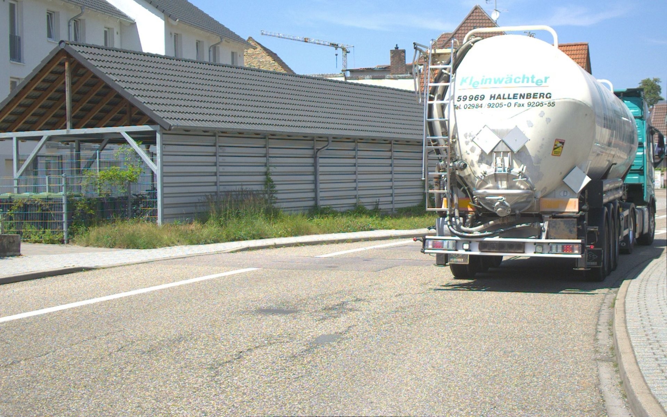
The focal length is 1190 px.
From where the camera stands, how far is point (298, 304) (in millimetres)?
15475

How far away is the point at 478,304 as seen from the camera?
15.6 meters

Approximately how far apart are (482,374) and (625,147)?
41.0 feet

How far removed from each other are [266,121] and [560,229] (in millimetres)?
16063

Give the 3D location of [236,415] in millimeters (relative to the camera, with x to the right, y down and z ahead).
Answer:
(-643, 1419, 8037)

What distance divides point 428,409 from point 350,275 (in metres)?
11.9

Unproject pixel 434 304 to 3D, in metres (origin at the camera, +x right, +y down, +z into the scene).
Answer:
(1.34, 1.30, 15.57)

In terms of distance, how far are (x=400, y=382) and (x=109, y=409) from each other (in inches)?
96.3

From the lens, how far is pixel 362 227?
33576 mm

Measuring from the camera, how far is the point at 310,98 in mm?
36964

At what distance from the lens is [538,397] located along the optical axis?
29.2ft

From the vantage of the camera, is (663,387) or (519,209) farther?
(519,209)

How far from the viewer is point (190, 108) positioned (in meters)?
29.3

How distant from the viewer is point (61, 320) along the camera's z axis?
1354 cm

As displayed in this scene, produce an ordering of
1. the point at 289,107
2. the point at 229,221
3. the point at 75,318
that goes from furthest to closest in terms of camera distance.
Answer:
the point at 289,107, the point at 229,221, the point at 75,318

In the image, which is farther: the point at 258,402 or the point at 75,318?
the point at 75,318

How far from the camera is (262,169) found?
31923mm

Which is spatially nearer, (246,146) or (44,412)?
(44,412)

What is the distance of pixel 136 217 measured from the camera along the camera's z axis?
92.6ft

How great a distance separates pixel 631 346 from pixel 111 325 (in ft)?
18.1

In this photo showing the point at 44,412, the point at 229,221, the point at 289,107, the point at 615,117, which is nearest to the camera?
the point at 44,412

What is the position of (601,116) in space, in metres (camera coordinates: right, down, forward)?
(3.83, -1.24, 16.89)

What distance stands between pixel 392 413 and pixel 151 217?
66.6 ft
